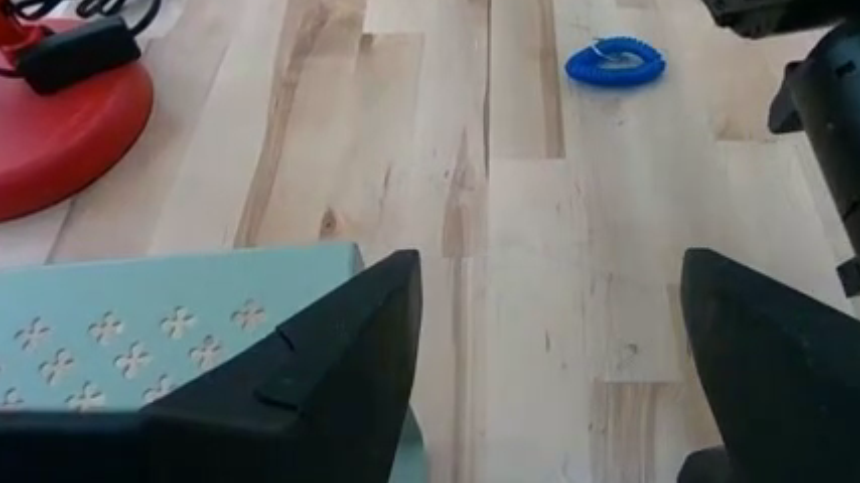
axial distance tip to the red desk lamp at pixel (15, 113) (millimetres) = 252
the red desk lamp at pixel (15, 113) side-to-side offset (millimetres; count right as positive) = -282
